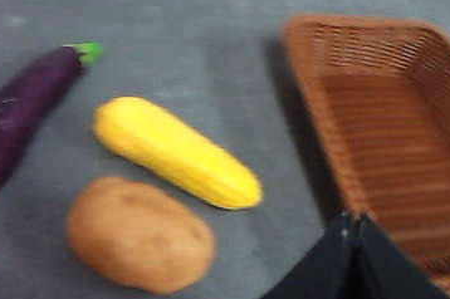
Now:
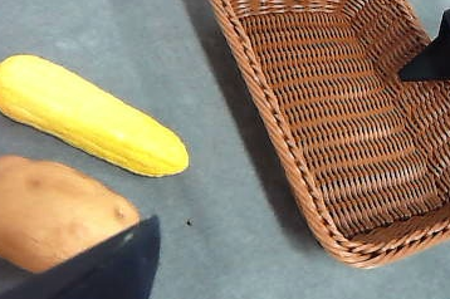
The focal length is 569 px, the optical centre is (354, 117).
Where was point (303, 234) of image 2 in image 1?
hidden
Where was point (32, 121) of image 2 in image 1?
[131, 152]
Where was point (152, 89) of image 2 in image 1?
[233, 135]
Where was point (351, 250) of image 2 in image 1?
hidden
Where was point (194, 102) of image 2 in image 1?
[268, 148]
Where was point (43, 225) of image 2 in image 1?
[133, 234]
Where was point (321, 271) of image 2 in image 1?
out of view
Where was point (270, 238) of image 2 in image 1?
hidden
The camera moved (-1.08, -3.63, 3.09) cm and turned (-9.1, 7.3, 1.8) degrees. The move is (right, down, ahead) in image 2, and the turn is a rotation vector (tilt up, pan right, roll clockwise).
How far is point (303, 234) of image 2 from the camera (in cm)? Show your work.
Same point in image 1: hidden, so can't triangulate
Estimated depth ≈ 43.0 cm
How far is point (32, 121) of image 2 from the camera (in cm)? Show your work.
Same point in image 1: (131, 152)
Lens distortion: small
Corrected for the turn = (131, 152) rotated by (9.1, -7.3, -1.8) degrees = (42, 69)
Disparity in y = 69 − 121 = -52 px
Pixels from centre = 69 − 117 = -48 px
Depth = (focal length × move down − pixels from centre × move ahead) ÷ disparity = (569 × (-3.63) − (-48) × 3.09) ÷ (-52) = (-2065.47 − (-148.32)) ÷ (-52) = -1917.15 ÷ (-52) = 36.9 cm
